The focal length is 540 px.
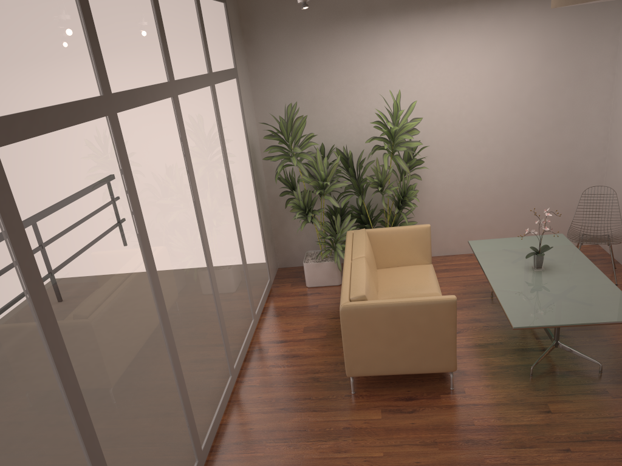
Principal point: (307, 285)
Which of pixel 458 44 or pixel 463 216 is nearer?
pixel 458 44

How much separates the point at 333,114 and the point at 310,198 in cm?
108

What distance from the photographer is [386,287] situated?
5136 millimetres

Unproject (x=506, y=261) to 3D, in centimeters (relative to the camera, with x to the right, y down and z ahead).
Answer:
(185, -22, 497)

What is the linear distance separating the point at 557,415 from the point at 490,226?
3235 mm

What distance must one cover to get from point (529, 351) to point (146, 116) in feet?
11.7

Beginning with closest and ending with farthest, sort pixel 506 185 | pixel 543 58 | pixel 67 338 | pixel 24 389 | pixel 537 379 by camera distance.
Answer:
pixel 24 389
pixel 67 338
pixel 537 379
pixel 543 58
pixel 506 185

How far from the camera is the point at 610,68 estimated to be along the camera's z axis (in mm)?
5718

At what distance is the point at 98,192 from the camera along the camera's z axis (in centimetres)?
259

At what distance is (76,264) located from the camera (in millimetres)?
2353

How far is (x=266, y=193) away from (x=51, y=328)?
470cm

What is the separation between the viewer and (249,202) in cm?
569

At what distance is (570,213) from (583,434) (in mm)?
3589

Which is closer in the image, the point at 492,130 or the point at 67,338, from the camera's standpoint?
the point at 67,338

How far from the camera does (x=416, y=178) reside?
6.14 metres

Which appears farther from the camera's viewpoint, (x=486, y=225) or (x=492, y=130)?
(x=486, y=225)

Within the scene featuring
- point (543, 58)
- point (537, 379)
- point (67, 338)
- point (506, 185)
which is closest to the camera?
point (67, 338)

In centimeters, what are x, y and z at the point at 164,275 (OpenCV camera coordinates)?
(-88, -6, 331)

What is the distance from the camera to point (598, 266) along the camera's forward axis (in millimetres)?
5951

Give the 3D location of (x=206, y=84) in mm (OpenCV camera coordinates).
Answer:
(-830, -1653, 4417)

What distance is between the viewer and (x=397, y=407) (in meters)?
4.11

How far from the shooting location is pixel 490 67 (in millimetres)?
5827

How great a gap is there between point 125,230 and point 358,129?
159 inches
